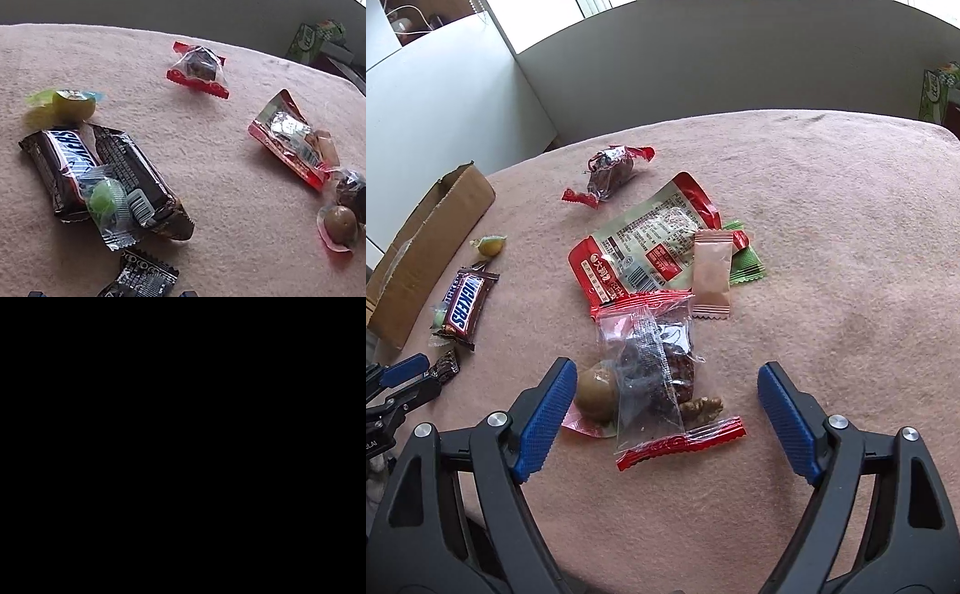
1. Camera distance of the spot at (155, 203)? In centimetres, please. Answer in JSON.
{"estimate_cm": 13.8}
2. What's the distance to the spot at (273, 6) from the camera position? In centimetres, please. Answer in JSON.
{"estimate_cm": 90.9}
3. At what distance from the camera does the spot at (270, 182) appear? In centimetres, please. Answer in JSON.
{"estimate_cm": 22.5}
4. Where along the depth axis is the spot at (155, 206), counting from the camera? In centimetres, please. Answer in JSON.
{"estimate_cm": 13.7}
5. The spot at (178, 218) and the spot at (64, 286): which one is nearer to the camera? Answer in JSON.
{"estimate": "spot at (64, 286)"}
